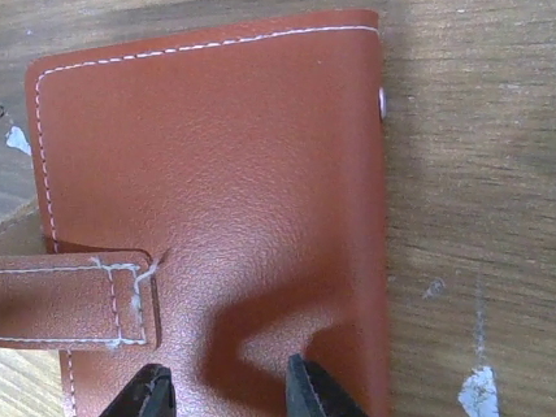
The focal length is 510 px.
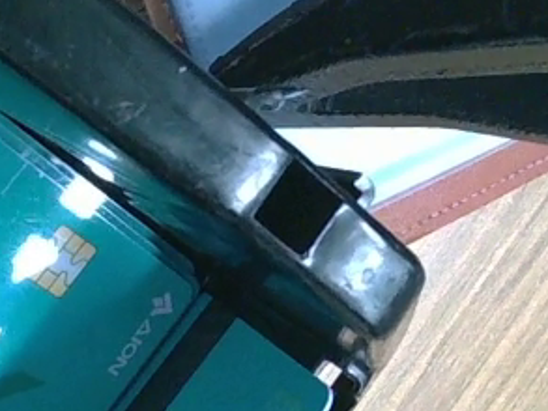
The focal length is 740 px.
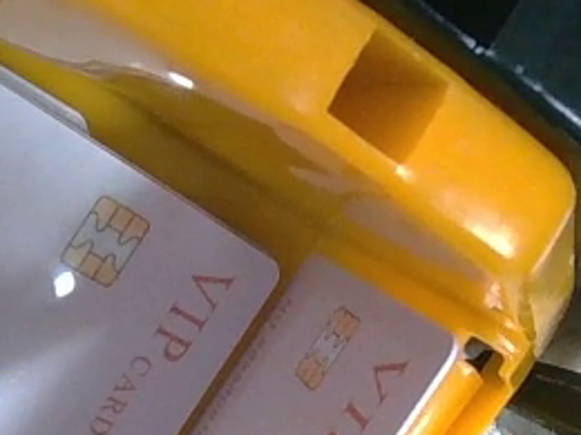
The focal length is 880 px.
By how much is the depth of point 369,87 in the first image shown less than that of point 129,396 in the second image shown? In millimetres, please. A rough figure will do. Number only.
40
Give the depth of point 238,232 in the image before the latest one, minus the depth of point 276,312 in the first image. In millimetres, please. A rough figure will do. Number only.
-25
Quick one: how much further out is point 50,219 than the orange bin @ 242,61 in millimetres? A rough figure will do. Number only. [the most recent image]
55
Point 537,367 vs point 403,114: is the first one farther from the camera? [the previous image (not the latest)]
Yes
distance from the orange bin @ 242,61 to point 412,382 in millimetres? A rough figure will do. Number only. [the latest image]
54
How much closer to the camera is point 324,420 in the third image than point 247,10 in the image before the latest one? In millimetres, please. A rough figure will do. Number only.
32
